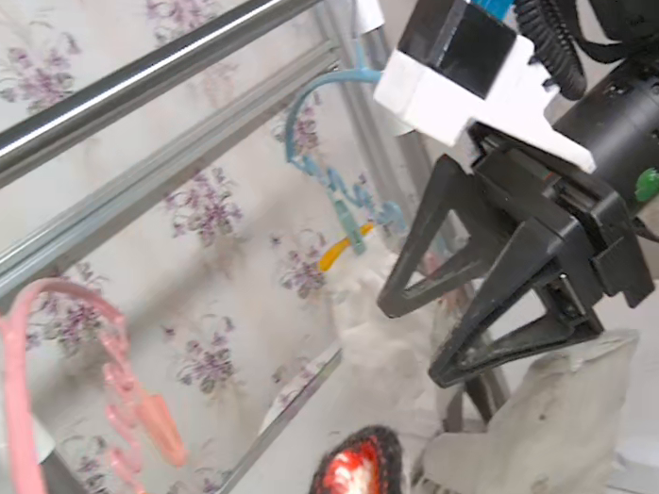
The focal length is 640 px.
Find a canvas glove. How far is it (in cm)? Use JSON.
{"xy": [530, 469], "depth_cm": 49.1}
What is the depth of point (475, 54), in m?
0.230
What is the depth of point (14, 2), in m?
0.705
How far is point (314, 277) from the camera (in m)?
1.051
